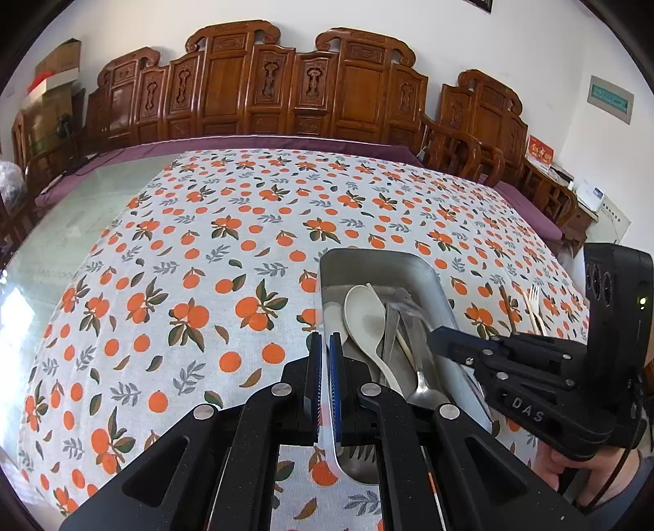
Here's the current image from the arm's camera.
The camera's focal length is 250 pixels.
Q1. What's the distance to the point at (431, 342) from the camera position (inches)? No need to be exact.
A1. It's 7in away.

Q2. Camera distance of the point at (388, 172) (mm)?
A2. 571mm from the camera.

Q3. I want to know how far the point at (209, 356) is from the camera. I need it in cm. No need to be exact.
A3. Maybe 21cm.

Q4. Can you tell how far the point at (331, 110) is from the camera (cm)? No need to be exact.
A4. It's 106cm away.

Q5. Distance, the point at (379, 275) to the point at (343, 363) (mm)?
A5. roughly 193mm

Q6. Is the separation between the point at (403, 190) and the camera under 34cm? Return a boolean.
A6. false

